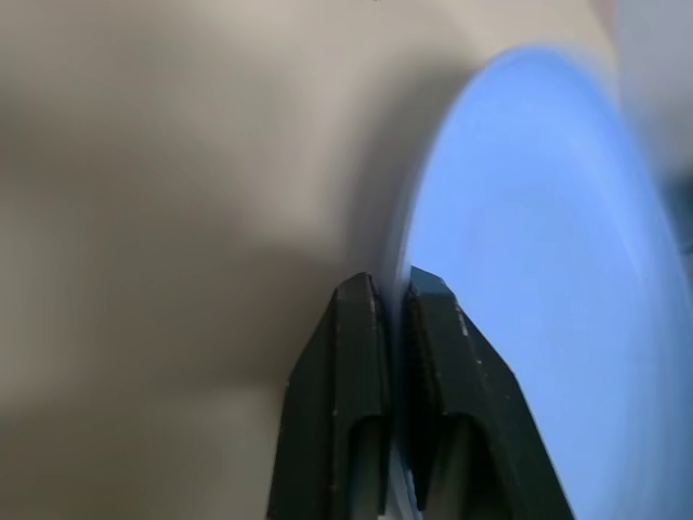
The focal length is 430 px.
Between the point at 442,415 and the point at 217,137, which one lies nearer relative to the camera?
the point at 442,415

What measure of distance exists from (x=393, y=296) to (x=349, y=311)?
11 mm

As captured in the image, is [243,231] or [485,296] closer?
[243,231]

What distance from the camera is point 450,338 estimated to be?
68 millimetres

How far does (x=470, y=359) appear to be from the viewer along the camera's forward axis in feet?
0.216

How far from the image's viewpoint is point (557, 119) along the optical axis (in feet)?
0.550

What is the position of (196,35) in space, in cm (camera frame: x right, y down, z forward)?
(-3.4, -5.3, 9.9)

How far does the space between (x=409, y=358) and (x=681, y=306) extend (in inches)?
8.12

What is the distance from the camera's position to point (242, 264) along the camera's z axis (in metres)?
0.093

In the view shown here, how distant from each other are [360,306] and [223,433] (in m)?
0.034

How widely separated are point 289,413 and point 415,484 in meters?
0.026

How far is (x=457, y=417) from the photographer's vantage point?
0.200ft

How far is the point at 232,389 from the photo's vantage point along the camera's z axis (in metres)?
0.083

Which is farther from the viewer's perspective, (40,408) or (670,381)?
(670,381)

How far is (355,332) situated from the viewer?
0.070 meters

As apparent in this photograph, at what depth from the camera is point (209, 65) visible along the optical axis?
9.9 centimetres

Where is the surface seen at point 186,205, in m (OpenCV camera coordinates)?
(-0.032, -0.011, 0.089)

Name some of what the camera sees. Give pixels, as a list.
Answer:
- blue plate (531, 271)
